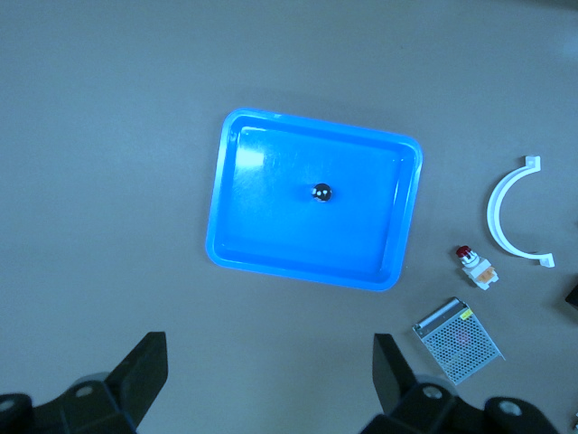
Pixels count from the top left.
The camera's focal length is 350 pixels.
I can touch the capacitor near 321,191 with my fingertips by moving 5.6 centimeters to the right, 7.3 centimeters up and 40.0 centimeters forward.
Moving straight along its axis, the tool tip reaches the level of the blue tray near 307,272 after 42.8 centimeters.
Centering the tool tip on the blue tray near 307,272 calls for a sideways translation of 3.6 centimeters to the right.
